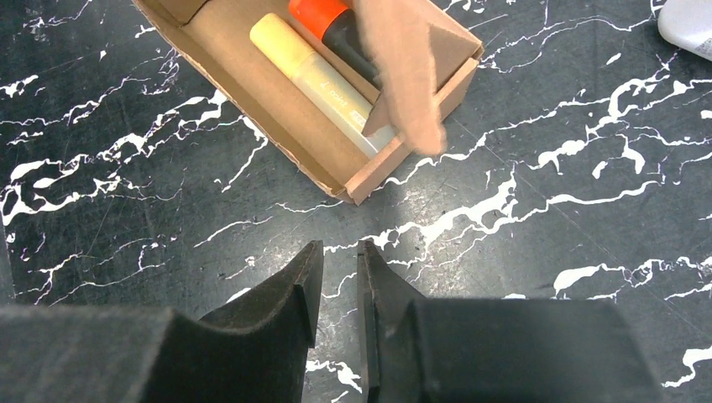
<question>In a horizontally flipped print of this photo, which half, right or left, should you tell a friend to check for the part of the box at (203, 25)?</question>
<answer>right</answer>
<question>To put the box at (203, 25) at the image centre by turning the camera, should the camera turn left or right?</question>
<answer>left</answer>
